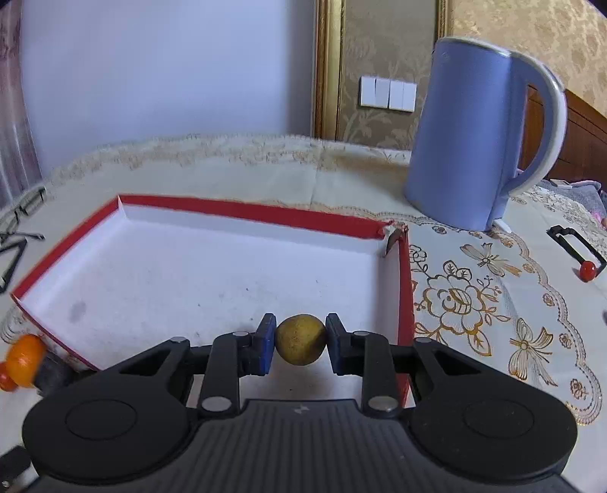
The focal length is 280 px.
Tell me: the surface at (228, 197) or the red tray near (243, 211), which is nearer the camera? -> The red tray near (243, 211).
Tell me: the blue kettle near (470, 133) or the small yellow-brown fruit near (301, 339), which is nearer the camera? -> The small yellow-brown fruit.
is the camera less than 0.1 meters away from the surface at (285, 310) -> No.
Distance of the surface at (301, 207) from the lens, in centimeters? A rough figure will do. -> 33 centimeters.
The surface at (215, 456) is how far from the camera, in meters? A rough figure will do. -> 0.04 meters.
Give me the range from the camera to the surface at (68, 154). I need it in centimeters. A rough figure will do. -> 83 centimeters.
